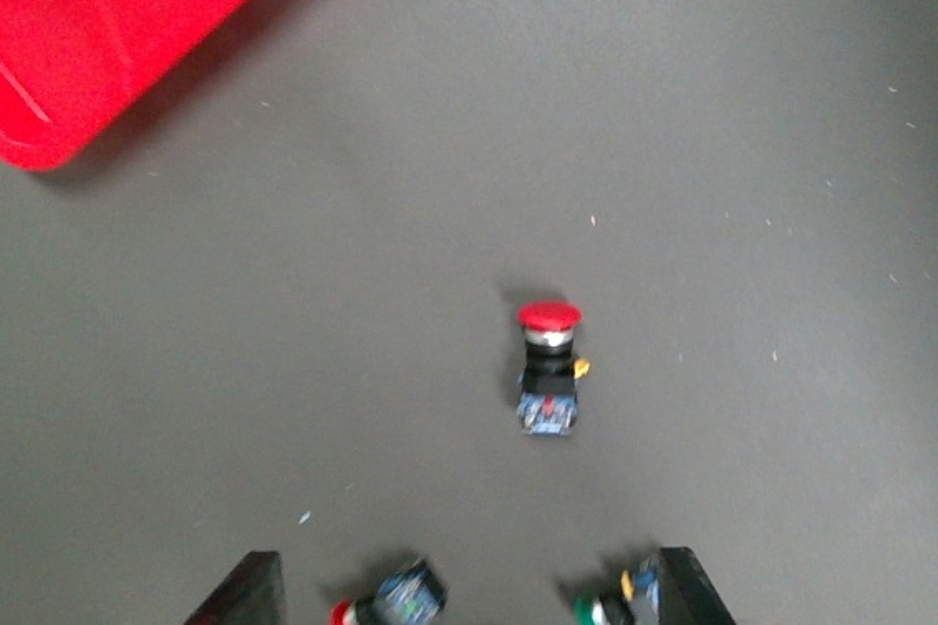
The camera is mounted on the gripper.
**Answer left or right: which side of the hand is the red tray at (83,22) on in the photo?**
left

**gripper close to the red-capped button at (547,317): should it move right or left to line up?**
right

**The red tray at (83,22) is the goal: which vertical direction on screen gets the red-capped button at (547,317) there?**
up

